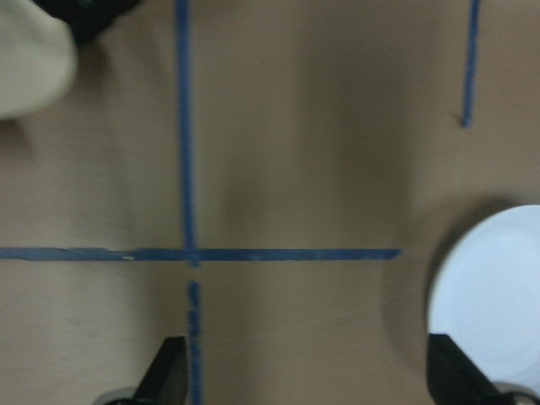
camera to pixel (286, 223) distance pls
[centimeters] No need to be exact. Don't use digits.
thirty-four centimetres

please estimate depth for pixel (75, 353)
[centimeters] No need to be exact. Don't use digits.
thirty-two centimetres

what depth is pixel (225, 158) at
[centimeters] No need to be exact. Don't use digits.
thirty-two centimetres

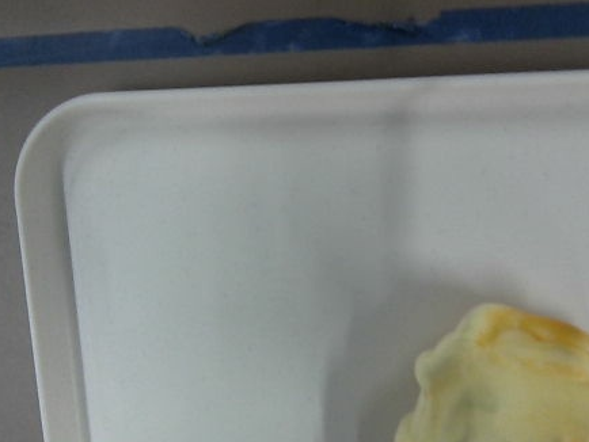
camera to pixel (145, 136) distance pls
[centimeters] No need to be exact. Don't use digits.
twenty-two centimetres

please estimate depth for pixel (71, 391)
[centimeters] No need to be exact. Don't use digits.
twenty-three centimetres

what depth is pixel (418, 49) at
[centimeters] No need to be exact. Don't use digits.
nineteen centimetres

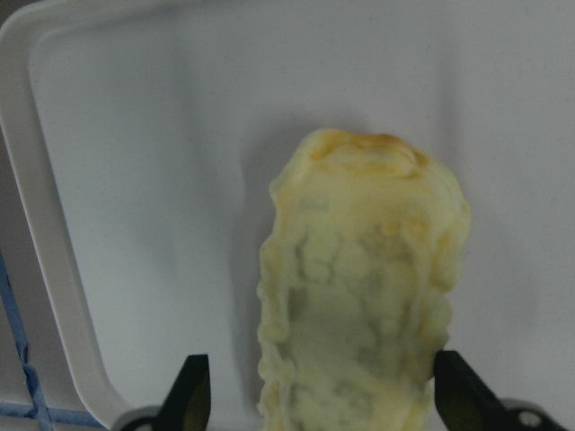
camera to pixel (429, 29) distance pls
[centimeters] No need to be exact. Don't use digits.
fifteen centimetres

please estimate depth for pixel (464, 171)
[centimeters] No need to be exact. Don't use digits.
sixteen centimetres

what depth is pixel (457, 395) at
[centimeters] No need to be exact. Don't use digits.
thirteen centimetres

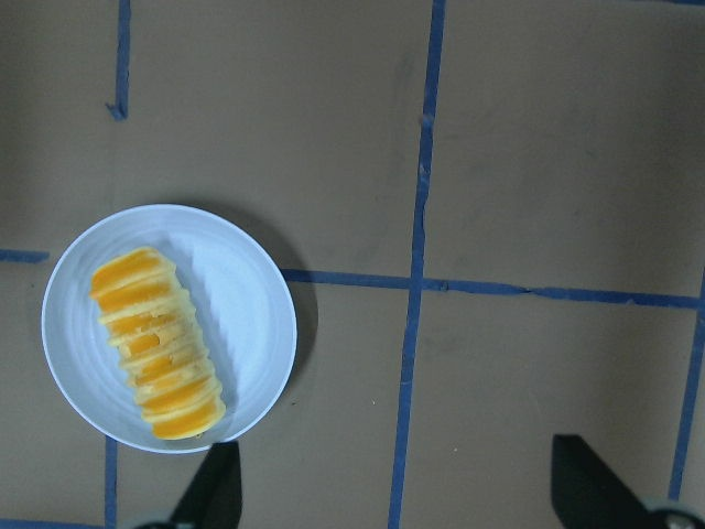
camera to pixel (315, 281) distance pls
[centimeters] No need to be exact. Don't use digits.
forty-two centimetres

please estimate depth for pixel (108, 485)
[centimeters] No need to be exact. Don't use digits.
forty-four centimetres

what depth is pixel (323, 487) at
[centimeters] No need to be exact. Don't use digits.
forty-four centimetres

